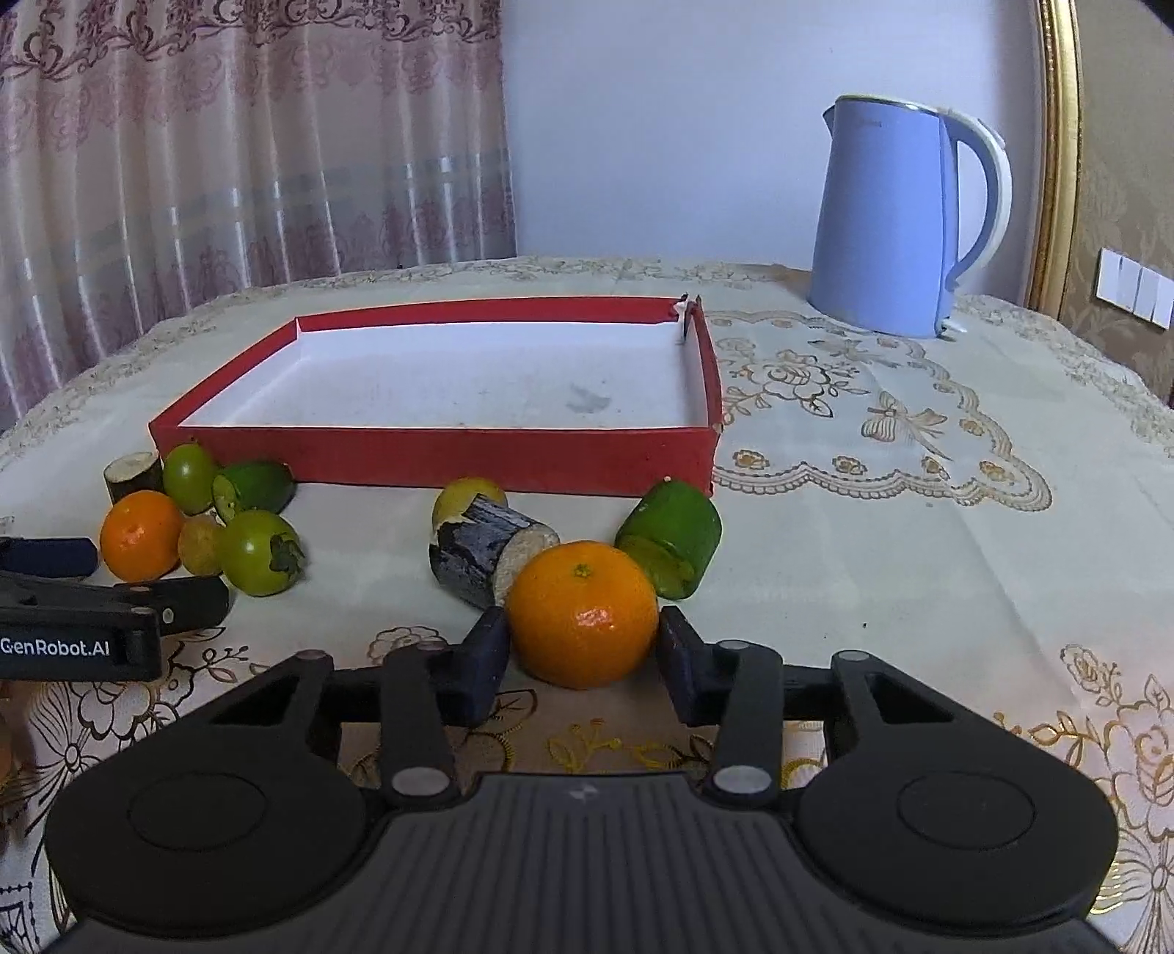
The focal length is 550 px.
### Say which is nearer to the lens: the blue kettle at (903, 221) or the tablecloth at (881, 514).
The tablecloth.

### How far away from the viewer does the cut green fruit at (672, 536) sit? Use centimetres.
16.7 centimetres.

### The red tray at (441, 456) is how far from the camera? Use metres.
0.225 metres.

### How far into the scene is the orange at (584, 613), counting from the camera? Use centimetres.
12.2 centimetres.

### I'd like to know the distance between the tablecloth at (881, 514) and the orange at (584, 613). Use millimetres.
162 millimetres.

